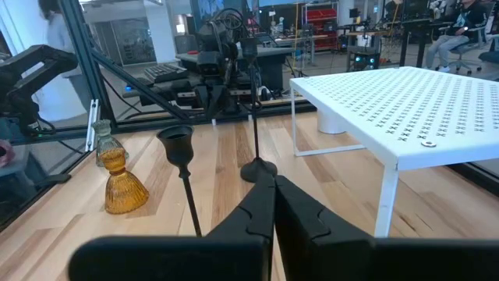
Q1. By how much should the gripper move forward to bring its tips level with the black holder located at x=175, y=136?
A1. roughly 0.106 metres

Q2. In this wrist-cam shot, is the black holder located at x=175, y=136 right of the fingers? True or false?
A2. false

